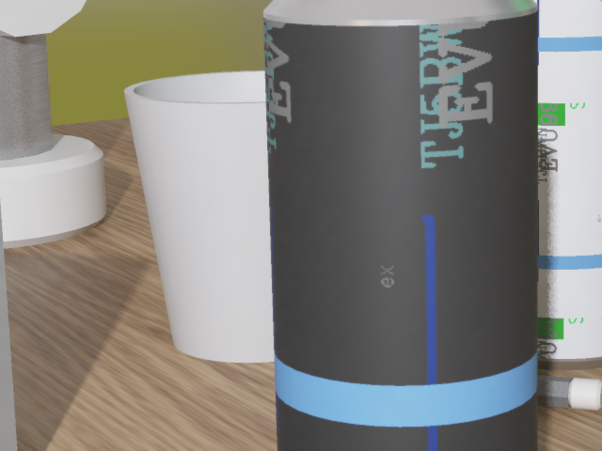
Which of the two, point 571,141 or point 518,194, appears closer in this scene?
point 518,194

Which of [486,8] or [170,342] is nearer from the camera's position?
[486,8]

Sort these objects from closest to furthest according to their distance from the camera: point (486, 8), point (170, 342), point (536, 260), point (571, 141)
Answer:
point (486, 8) < point (536, 260) < point (571, 141) < point (170, 342)

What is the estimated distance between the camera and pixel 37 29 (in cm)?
71.1

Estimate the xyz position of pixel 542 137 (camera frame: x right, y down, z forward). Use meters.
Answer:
(0.073, -0.027, 0.506)

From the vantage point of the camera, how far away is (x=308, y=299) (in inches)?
12.50

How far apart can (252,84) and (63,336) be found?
0.361ft

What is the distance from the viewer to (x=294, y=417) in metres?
0.327

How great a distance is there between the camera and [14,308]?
616mm

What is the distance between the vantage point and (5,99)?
0.721 meters

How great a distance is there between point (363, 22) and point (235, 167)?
0.727ft

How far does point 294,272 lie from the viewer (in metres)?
0.320

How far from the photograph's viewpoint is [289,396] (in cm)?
32.8

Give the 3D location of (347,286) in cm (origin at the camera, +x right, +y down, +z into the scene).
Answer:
(0.9, 1.1, 31.2)

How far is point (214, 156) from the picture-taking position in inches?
20.39

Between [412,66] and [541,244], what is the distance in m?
0.222

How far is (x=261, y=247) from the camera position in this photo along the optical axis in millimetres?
527

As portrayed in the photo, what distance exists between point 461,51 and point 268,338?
250mm

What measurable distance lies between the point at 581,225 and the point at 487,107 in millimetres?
211

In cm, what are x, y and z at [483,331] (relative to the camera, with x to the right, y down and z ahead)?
(3.4, 2.0, 31.4)

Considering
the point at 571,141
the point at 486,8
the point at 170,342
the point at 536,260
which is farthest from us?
the point at 170,342

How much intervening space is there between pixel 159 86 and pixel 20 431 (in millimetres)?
144
